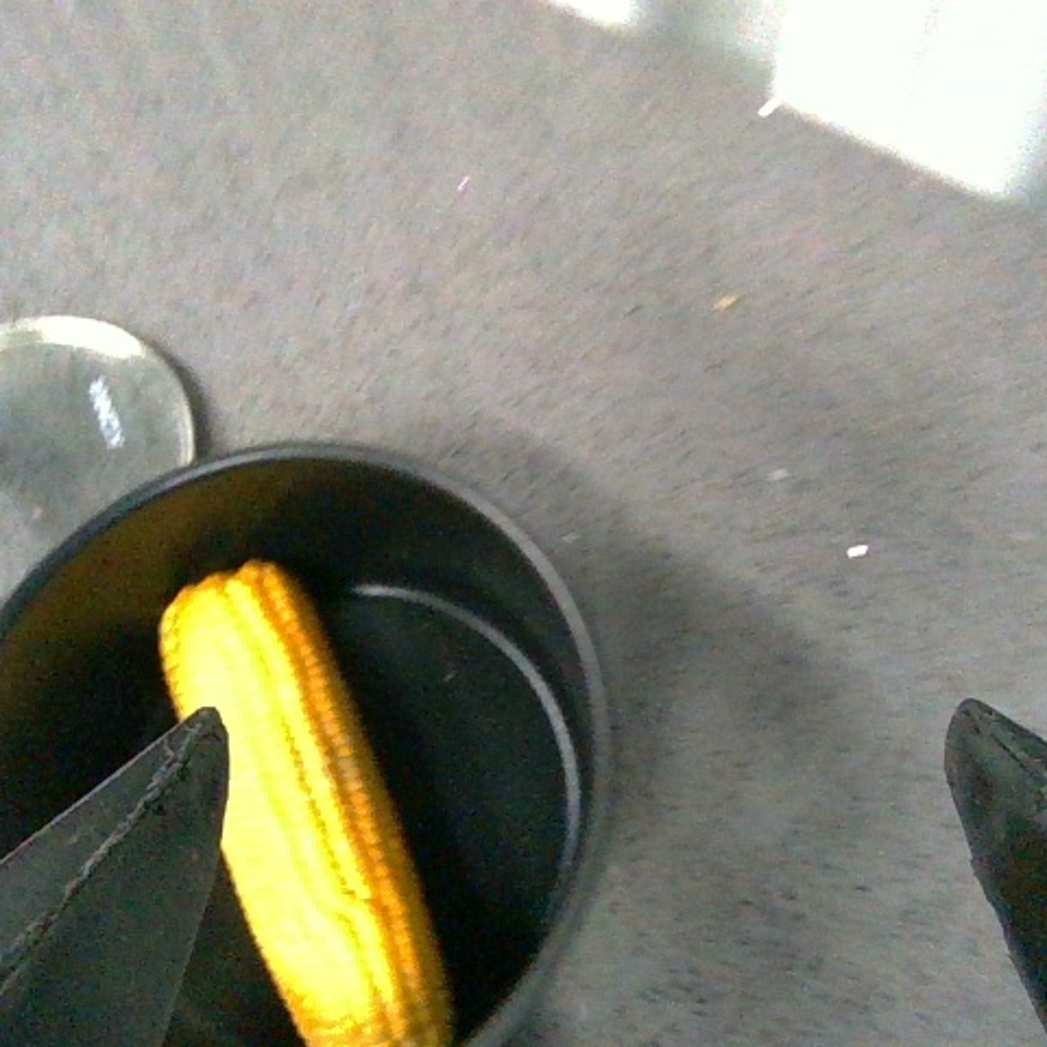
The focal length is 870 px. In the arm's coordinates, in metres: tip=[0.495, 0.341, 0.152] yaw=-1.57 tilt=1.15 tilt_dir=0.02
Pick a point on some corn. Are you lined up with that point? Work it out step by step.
Corn: pixel (317, 856)
Spot straight below the gripper: (569, 929)
Error right in the image ≈ -0.066 m
Error up in the image ≈ 0.024 m
Image right, in the arm's axes = (cos(yaw), sin(yaw)) = (cos(-1.57), sin(-1.57)) = (0.001, -1.000)
Image up, in the arm's axes = (-sin(yaw), cos(yaw)) = (1.000, 0.001)
Move = error right * image right + error up * image up = -0.066 * (0.001, -1.000) + 0.024 * (1.000, 0.001) = (0.024, 0.066) m
Goal = tip + move = (0.495, 0.341) + (0.024, 0.066) = (0.519, 0.407) m
Length of the move = sqrt(0.024^2 + 0.066^2) = 0.070 m
Lined up (within 0.02 m)? 0.070 >= 0.02, so no
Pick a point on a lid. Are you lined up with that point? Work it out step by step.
Lid: pixel (25, 424)
Spot straight below the gripper: (569, 929)
Error right in the image ≈ -0.220 m
Error up in the image ≈ 0.206 m
Image right, in the arm's axes = (cos(yaw), sin(yaw)) = (cos(-1.57), sin(-1.57)) = (0.001, -1.000)
Image up, in the arm's axes = (-sin(yaw), cos(yaw)) = (1.000, 0.001)
Move = error right * image right + error up * image up = -0.220 * (0.001, -1.000) + 0.206 * (1.000, 0.001) = (0.206, 0.220) m
Goal = tip + move = (0.495, 0.341) + (0.206, 0.220) = (0.701, 0.561) m
Length of the move = sqrt(0.206^2 + 0.220^2) = 0.301 m
Lined up (within 0.02 m)? 0.301 >= 0.02, so no
